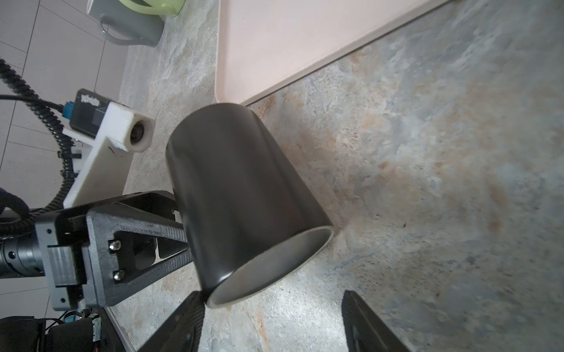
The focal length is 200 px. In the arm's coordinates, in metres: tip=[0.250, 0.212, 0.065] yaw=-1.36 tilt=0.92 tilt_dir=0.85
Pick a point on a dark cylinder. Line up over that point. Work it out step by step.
Dark cylinder: at (220, 177)
Where the gripper would land: (324, 279)
Gap right in the image ≈ -0.022 m
Gap up in the image ≈ 0.056 m
Image right, in the arm's axes = (cos(yaw), sin(yaw)) = (cos(-1.36), sin(-1.36)) = (0.209, -0.978)
Image up, in the arm's axes = (-sin(yaw), cos(yaw)) = (0.978, 0.209)
Move = gap right * image right + gap up * image up = -0.022 * (0.209, -0.978) + 0.056 * (0.978, 0.209) = (0.050, 0.033) m
Target = tip + move = (0.250, 0.212) + (0.050, 0.033) = (0.300, 0.245) m
Length of the move = sqrt(0.050^2 + 0.033^2) = 0.060 m
Lined up before moving (within 0.02 m)? 0.060 >= 0.02, so no
